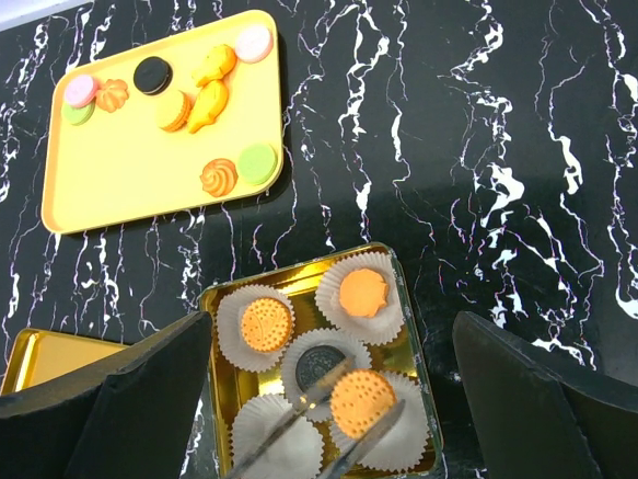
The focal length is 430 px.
With respect to the orange cookie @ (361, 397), the fingertips show up on the left side of the frame.
Vertical direction of the yellow tray @ (116, 169) from the orange cookie in the frame: up
the depth move for the yellow tray @ (116, 169) to reach the orange cookie, relative to the camera, is closer
With the orange cookie as the reference, the yellow tray @ (116, 169) lies to the left in the picture.
